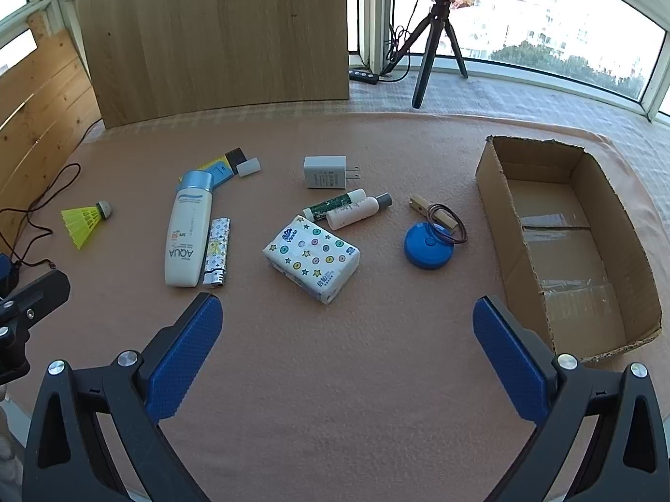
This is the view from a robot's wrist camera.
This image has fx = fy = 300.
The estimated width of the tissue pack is 7.8 cm.
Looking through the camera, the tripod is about 40.2 cm away.
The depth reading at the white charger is 33.1 cm.
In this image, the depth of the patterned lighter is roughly 28.5 cm.
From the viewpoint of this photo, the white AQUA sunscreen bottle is 28.5 cm away.
